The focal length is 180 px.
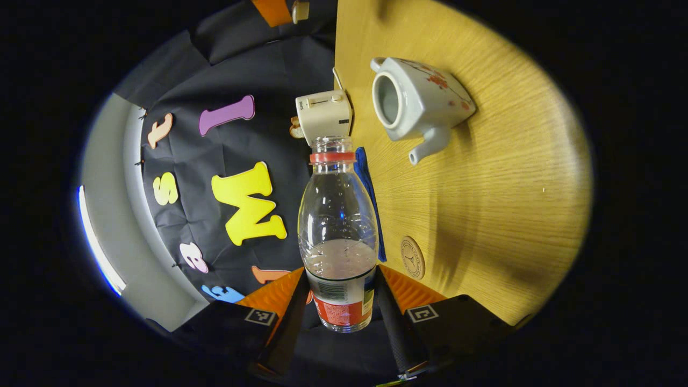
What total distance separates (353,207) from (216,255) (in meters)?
0.94

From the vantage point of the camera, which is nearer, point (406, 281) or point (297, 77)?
point (406, 281)

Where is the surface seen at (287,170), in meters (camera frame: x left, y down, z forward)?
(0.215, -0.120, 0.641)

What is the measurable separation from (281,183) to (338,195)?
589mm

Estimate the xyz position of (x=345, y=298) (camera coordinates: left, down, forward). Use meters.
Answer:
(-0.002, 0.087, 0.110)

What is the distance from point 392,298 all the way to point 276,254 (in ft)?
2.32

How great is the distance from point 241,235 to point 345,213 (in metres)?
0.73

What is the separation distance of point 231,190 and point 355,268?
28.36 inches

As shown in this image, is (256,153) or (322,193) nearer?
(322,193)

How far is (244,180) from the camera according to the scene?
63.1 cm

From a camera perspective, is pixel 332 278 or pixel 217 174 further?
pixel 217 174

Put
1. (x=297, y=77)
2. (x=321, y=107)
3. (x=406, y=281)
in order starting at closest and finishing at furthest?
1. (x=406, y=281)
2. (x=321, y=107)
3. (x=297, y=77)

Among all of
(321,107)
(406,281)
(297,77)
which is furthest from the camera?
(297,77)

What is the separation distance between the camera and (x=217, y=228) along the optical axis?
0.66 metres

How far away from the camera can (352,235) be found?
0.11m

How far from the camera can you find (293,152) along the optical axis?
2.095ft

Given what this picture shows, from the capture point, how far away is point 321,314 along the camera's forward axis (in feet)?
0.41

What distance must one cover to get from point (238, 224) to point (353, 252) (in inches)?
28.38

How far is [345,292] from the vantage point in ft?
0.36

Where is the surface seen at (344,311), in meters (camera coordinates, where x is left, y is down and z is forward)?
(-0.002, 0.106, 0.112)

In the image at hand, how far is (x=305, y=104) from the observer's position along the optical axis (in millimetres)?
390

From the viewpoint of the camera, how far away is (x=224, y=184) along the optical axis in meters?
0.63

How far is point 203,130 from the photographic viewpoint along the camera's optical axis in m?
0.59
